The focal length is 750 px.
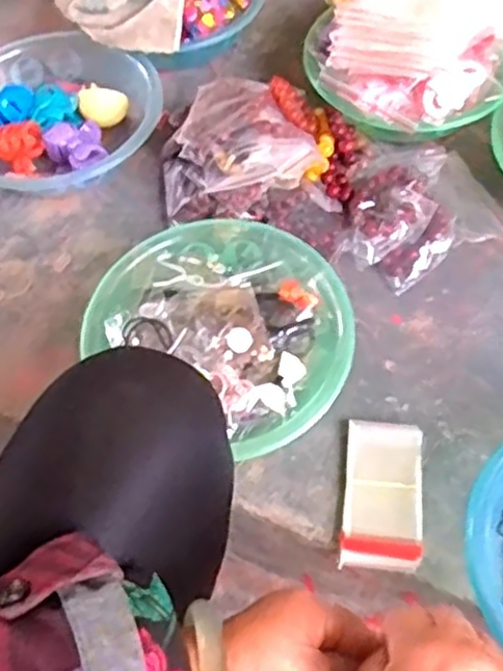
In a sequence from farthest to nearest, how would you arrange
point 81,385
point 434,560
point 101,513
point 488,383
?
1. point 488,383
2. point 434,560
3. point 81,385
4. point 101,513

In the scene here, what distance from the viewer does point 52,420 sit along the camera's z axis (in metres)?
0.451

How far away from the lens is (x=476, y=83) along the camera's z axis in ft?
2.538

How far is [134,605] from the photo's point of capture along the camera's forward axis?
381 mm

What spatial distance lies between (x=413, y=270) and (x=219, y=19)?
386mm

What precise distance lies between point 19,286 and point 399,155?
434 millimetres

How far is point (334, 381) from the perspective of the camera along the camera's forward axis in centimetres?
64.3

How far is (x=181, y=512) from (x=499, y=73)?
0.623 metres

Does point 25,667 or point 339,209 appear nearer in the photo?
point 25,667

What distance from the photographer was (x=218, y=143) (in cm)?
74.1

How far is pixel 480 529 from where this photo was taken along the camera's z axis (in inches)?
22.87

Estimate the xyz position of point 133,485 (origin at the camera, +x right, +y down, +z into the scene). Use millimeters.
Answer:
(-66, 83, 426)

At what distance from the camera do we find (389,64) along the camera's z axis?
2.456ft

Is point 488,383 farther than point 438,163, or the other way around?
point 438,163

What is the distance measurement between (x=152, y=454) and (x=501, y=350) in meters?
0.419

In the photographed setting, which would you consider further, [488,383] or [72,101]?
[72,101]

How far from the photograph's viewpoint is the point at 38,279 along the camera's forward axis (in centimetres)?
78.3

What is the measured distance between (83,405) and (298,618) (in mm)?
168

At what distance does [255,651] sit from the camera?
0.379 m

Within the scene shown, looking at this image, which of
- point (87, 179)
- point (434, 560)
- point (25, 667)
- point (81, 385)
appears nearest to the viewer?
point (25, 667)

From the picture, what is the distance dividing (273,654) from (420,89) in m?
0.595

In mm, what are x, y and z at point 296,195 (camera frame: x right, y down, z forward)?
(47, -144, 762)

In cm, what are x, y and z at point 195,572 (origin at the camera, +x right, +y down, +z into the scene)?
(-3.4, 14.4, 46.6)
